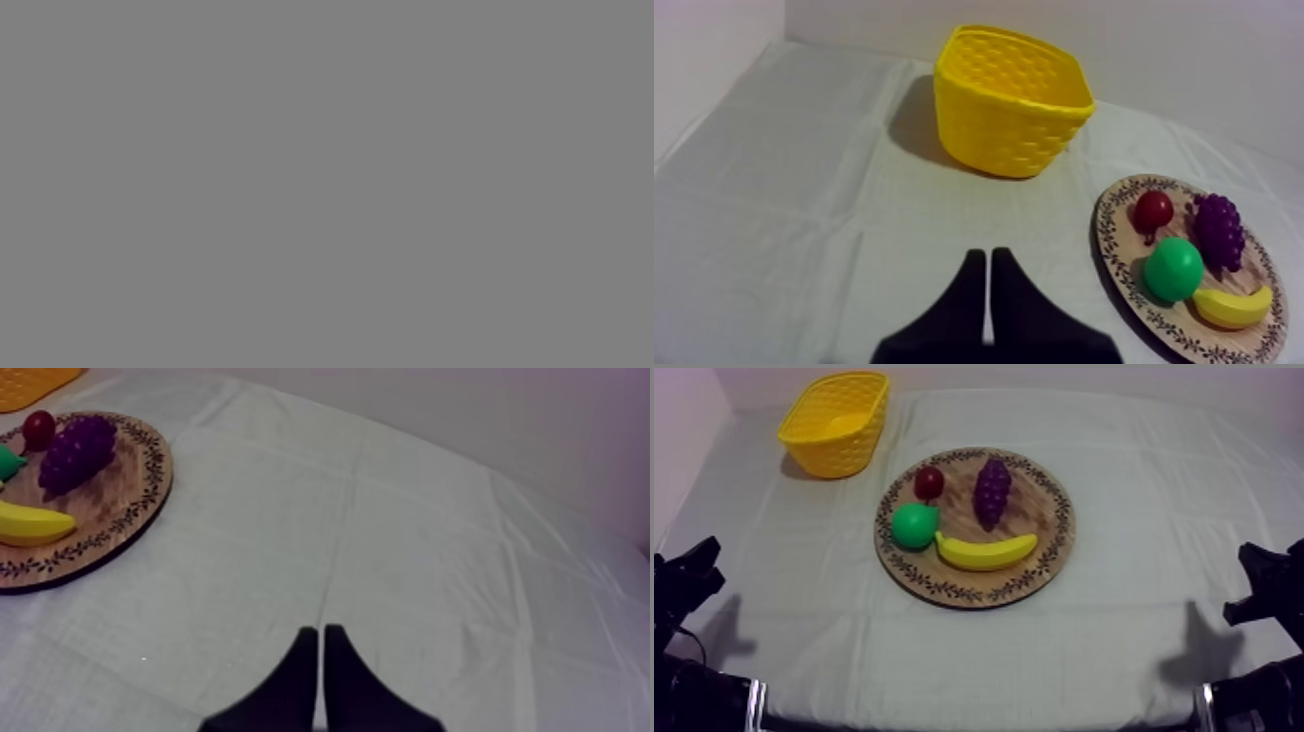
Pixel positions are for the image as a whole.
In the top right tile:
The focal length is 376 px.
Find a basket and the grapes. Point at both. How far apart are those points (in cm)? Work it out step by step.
Basket: at (1010, 99), depth ≈ 37.0 cm
Grapes: at (1219, 229), depth ≈ 40.7 cm
Offset in the image plane ≈ 31.3 cm
Depth offset = 40.7 - 37.0 = 3.7 cm
Distance = sqrt(offset in the image plane^2 + depth offset^2) = sqrt(31.3^2 + 3.7^2) = 31.5 cm
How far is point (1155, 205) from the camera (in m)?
0.420
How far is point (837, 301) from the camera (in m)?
0.285
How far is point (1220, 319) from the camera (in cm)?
33.0
